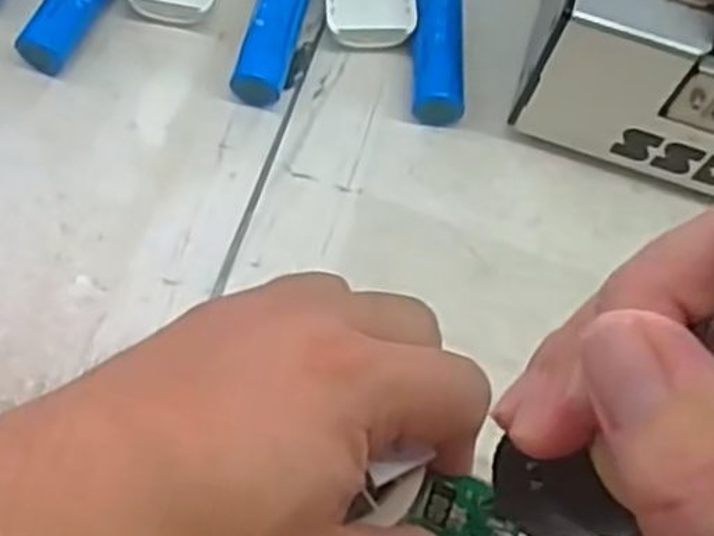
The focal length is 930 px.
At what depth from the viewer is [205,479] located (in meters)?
0.21

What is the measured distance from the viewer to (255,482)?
0.22 m

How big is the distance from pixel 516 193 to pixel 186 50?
0.493 ft

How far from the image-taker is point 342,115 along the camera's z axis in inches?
15.16

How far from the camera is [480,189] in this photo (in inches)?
15.01

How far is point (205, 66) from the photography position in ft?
1.26

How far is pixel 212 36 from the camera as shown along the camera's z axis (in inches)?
15.49

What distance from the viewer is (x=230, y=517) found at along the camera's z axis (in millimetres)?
215

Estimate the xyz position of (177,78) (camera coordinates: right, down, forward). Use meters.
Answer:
(-0.076, -0.080, 0.381)

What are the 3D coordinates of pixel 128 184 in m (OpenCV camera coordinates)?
(-0.090, -0.033, 0.360)

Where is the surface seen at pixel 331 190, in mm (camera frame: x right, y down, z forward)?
(-11, -32, 370)

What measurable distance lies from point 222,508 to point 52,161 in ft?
0.63

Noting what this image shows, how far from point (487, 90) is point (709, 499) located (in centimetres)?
27.4

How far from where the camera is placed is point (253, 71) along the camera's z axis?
370 mm

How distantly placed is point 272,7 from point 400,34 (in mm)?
56

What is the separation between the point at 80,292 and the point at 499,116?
0.18 meters

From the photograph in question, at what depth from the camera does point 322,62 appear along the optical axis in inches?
15.52
